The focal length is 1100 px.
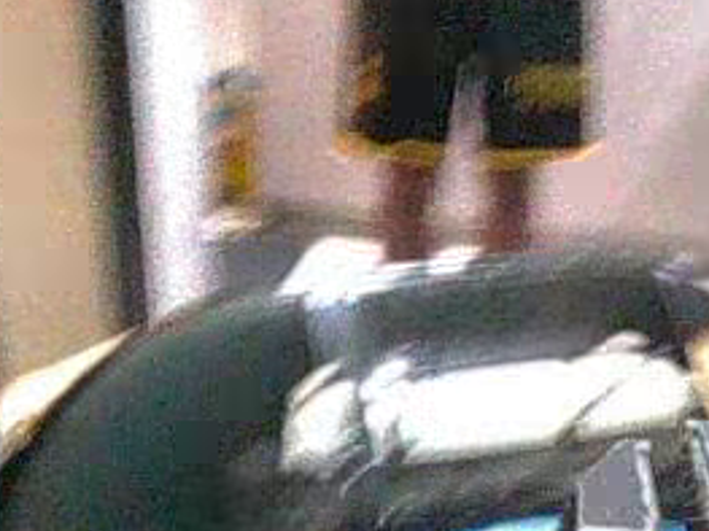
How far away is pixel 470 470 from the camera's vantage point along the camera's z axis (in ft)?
1.45

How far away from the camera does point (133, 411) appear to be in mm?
473

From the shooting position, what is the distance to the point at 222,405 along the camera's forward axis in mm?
477

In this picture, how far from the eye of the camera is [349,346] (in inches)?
19.07

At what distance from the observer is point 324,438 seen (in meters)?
0.47

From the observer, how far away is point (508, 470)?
0.44m

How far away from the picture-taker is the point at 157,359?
47.7 centimetres
